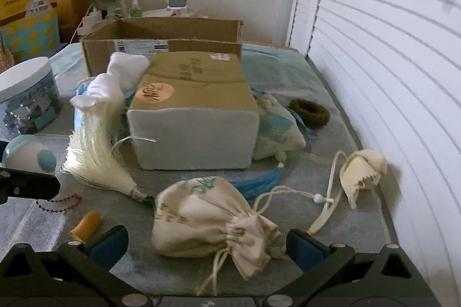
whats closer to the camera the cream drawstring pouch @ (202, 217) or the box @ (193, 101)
The cream drawstring pouch
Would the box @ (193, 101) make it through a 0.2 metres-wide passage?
Yes
